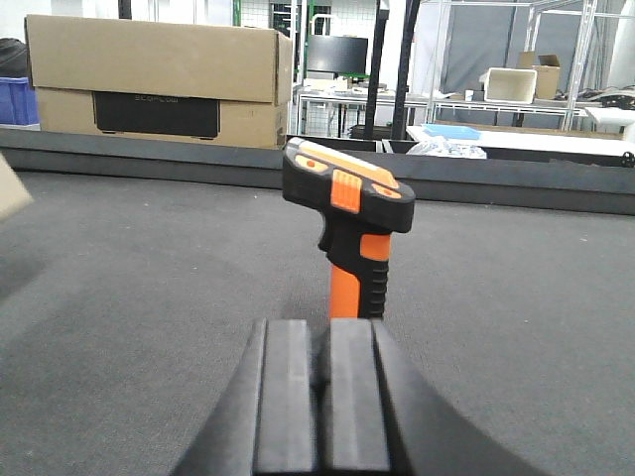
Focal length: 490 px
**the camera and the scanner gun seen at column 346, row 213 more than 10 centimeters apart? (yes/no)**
yes

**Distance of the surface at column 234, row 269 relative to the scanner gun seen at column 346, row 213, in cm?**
28.1 centimeters

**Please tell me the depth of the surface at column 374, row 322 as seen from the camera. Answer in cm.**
11.3 centimeters

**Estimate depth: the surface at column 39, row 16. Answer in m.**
0.890 meters

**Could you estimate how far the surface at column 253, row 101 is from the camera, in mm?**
930 millimeters

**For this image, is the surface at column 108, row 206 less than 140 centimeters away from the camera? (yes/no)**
yes

